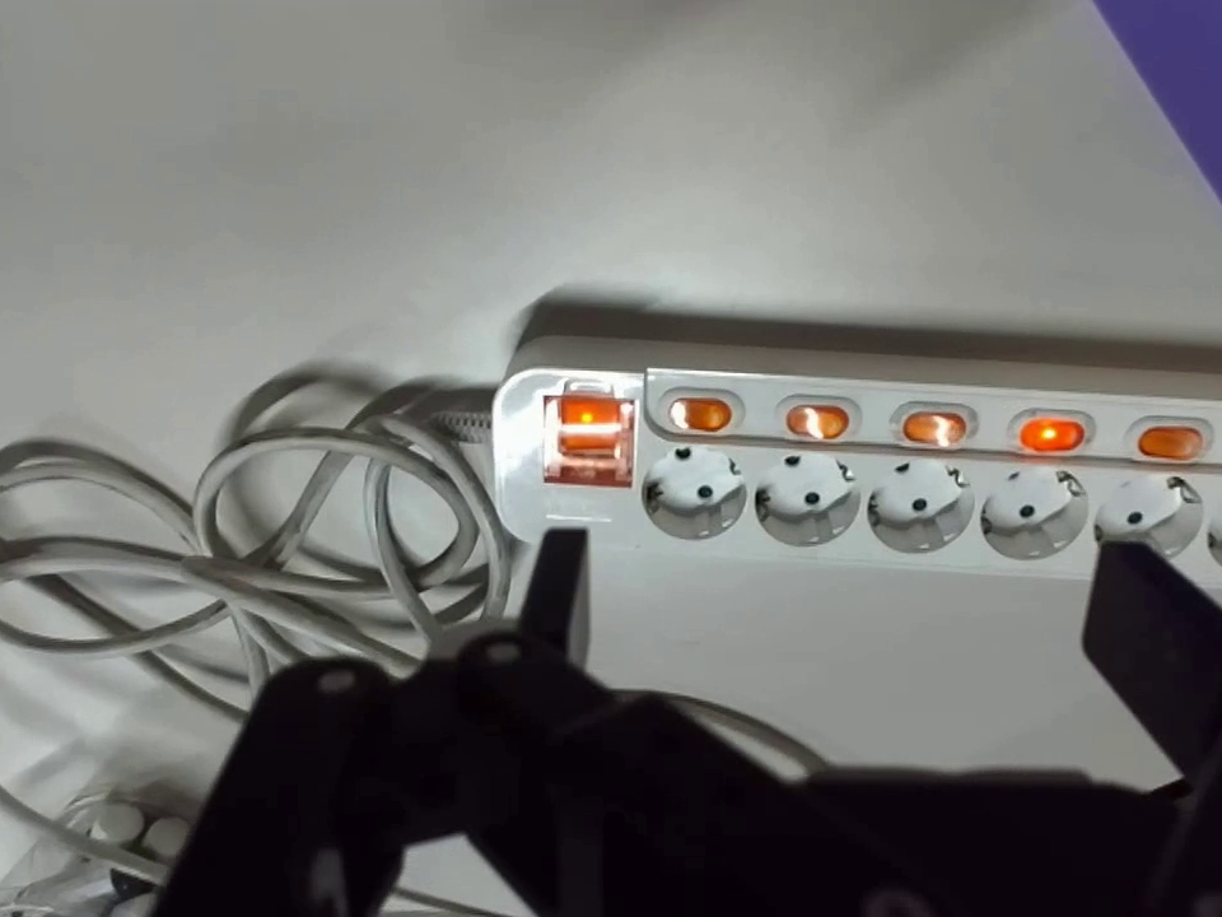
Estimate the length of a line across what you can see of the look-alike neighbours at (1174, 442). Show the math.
Physical size ≈ 2.3 cm
Opposite edges: (1137, 440), (1204, 445)
Size in pixels = √((1204 − 1137)² + (445 − 440)²) = 67 px
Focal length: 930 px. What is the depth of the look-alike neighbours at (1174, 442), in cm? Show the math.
Depth = focal length × physical size ÷ size in pixels = 930 × 2.3 ÷ 67 = 31.9 cm
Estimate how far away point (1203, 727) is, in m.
0.13
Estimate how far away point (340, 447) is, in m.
0.35
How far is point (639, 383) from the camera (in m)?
0.33
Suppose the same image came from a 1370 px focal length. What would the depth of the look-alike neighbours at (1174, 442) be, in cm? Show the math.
Depth = focal length × physical size ÷ size in pixels = 1370 × 2.3 ÷ 67 = 47.0 cm
